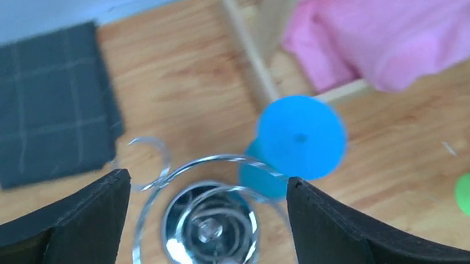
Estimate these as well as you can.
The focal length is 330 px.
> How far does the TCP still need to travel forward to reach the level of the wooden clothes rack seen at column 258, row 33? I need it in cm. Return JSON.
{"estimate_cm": 33.7}
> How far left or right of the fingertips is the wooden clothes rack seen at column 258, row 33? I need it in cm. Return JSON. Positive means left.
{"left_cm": -6.7}
